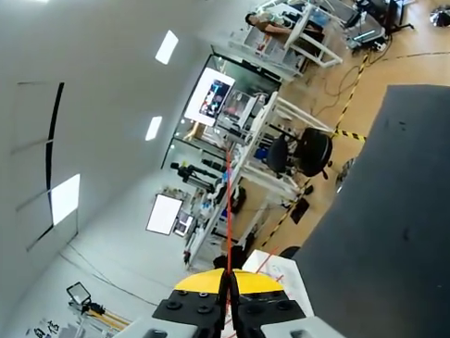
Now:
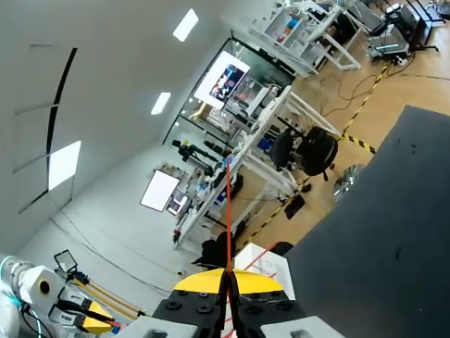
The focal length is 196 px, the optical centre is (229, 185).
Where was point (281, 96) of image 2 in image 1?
[270, 103]
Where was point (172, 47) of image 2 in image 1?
[156, 72]
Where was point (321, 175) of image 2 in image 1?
[321, 174]
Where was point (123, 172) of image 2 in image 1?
[126, 201]
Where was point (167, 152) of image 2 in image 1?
[166, 175]
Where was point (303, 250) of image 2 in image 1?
[309, 249]
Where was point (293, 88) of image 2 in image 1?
[281, 93]
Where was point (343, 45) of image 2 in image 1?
[321, 42]
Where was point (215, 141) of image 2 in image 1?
[212, 158]
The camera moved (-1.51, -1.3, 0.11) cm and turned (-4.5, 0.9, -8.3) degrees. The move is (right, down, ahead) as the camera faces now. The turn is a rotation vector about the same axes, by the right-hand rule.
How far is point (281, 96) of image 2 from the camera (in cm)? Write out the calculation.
In image 1: (270, 103)
Lens distortion: too large to triangulate
Depth by eye: about 158.7 cm
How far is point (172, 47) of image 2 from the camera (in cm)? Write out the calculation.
In image 1: (156, 72)
Lens distortion: too large to triangulate
Depth by eye: about 290.9 cm
